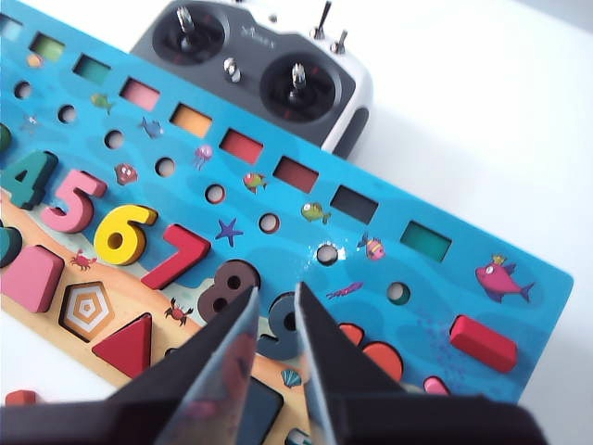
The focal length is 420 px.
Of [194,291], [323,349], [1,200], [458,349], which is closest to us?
[323,349]

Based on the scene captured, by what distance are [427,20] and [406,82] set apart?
7.0 centimetres

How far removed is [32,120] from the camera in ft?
0.945

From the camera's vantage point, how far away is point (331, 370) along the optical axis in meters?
0.073

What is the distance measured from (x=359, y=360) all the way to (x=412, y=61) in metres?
0.325

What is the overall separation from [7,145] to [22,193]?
3.9 cm

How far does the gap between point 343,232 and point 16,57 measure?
0.854 ft

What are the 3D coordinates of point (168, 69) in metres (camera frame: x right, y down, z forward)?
(-0.088, -0.099, 0.277)

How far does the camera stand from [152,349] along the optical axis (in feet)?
0.851

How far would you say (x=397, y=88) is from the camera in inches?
13.41

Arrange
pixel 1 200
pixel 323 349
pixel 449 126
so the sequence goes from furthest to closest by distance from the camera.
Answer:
pixel 449 126, pixel 1 200, pixel 323 349

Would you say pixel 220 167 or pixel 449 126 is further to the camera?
pixel 449 126

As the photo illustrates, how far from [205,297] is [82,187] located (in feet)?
0.356

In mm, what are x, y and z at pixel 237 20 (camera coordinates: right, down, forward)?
(-41, -129, 273)

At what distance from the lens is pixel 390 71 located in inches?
13.62

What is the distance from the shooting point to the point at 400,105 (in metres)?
0.337

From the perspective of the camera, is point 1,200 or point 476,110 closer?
point 1,200

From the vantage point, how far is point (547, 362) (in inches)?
10.34

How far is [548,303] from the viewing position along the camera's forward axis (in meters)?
0.234

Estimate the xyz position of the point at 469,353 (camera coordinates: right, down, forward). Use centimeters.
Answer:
(9.2, 7.3, 23.2)

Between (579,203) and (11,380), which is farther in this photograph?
(579,203)

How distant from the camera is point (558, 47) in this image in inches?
14.11

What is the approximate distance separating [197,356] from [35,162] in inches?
10.36
